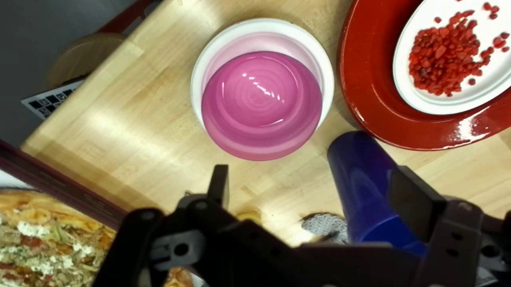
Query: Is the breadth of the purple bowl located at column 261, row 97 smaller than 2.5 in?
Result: No.
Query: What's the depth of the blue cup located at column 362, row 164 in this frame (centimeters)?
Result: Looks like 30.8 cm.
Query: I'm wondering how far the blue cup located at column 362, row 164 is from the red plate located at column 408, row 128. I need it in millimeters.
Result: Best guess: 85 mm.
